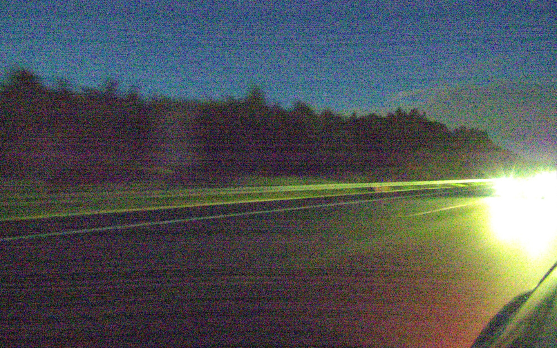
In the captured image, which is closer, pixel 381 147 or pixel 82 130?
pixel 82 130

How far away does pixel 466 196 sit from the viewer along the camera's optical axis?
60.1 ft

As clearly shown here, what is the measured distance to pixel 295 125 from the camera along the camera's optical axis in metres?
35.6

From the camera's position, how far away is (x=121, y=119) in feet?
80.1

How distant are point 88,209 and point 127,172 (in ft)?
43.0

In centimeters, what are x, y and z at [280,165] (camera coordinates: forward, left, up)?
(3040, -66, 55)

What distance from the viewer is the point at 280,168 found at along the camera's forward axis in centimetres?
3030

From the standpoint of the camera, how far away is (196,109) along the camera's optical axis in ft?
95.3

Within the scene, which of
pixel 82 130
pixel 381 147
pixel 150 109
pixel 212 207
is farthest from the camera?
pixel 381 147

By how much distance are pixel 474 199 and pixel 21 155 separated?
32897 mm

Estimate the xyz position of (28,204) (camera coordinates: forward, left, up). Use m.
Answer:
(9.48, 8.10, -1.05)

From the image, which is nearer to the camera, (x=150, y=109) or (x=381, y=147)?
(x=150, y=109)

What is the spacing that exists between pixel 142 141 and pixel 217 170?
7.71m

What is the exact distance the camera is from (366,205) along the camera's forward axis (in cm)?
1293

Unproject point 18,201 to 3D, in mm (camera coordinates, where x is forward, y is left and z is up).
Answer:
(9067, 8071, -945)

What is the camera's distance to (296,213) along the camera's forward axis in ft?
33.8

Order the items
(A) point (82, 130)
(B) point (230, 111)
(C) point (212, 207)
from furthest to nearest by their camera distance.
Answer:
1. (B) point (230, 111)
2. (A) point (82, 130)
3. (C) point (212, 207)

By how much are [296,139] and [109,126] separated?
20042mm

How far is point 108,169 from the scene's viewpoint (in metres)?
23.5

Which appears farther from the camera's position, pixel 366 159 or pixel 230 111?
pixel 366 159

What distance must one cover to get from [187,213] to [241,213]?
1885 mm

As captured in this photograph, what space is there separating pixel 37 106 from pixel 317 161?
31979 mm

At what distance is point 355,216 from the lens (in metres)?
9.90
